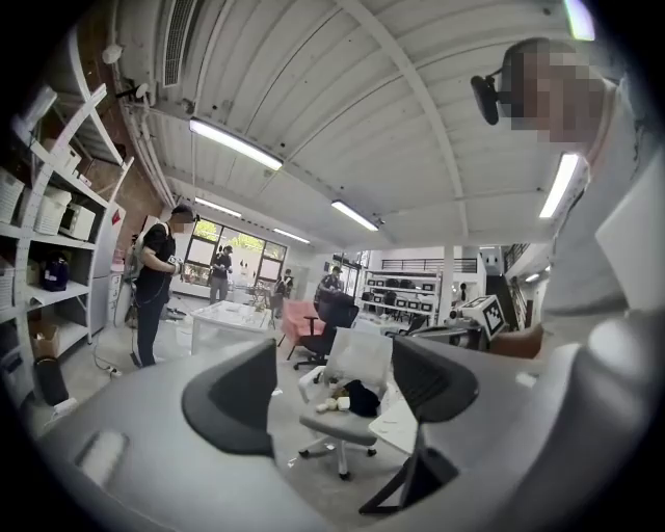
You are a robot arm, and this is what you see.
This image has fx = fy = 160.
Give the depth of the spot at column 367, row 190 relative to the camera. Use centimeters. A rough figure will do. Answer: 253 cm
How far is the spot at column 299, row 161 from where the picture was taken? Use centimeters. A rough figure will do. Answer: 207 cm
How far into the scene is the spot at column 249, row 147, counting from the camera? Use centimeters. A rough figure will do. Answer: 139 cm
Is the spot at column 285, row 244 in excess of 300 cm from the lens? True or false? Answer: true
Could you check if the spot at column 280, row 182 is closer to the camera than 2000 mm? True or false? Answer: false
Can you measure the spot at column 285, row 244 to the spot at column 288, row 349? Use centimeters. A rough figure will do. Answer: 345 cm
